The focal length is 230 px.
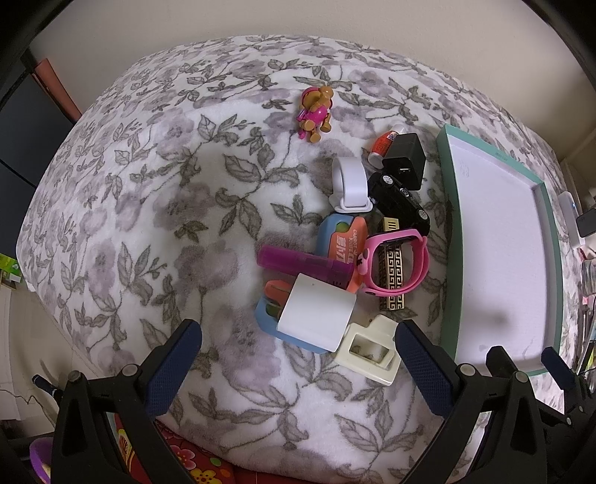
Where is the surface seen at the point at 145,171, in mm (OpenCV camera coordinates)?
(-195, -109, 234)

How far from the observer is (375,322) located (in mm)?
163

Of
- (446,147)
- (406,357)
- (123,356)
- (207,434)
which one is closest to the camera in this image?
(406,357)

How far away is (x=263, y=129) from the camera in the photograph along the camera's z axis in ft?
0.80

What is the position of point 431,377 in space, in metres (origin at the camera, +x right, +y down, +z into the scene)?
(0.053, 0.048, 0.069)

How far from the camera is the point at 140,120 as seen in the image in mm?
270

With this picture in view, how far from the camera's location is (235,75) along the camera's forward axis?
0.937ft

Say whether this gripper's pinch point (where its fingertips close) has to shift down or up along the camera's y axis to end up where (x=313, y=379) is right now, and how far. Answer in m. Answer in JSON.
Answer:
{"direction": "down", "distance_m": 0.068}

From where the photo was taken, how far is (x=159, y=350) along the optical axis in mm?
75

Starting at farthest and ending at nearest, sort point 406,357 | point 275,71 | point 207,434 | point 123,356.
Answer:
1. point 275,71
2. point 123,356
3. point 207,434
4. point 406,357

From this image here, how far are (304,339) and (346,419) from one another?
0.10 meters

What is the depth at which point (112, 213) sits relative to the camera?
22.1cm

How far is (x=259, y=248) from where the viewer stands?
0.20m

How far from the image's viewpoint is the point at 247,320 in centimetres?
18.6

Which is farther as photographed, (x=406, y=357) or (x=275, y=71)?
(x=275, y=71)

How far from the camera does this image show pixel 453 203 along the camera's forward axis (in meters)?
0.19

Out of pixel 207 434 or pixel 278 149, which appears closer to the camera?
pixel 207 434

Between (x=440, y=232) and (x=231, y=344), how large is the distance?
0.23 meters

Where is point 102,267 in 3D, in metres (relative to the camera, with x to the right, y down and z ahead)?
(-0.233, 0.013, 0.202)

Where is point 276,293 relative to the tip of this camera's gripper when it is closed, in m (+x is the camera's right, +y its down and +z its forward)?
(-0.015, -0.006, 0.041)

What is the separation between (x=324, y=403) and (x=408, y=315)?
106 mm

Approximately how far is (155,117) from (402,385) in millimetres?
478

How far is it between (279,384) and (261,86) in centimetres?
37.4

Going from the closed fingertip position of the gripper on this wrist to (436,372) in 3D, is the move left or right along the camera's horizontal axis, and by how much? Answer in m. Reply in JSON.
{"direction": "right", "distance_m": 0.053}

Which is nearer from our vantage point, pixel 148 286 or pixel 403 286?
pixel 403 286

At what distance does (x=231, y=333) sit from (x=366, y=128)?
26.9 centimetres

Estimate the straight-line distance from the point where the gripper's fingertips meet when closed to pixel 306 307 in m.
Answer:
0.01
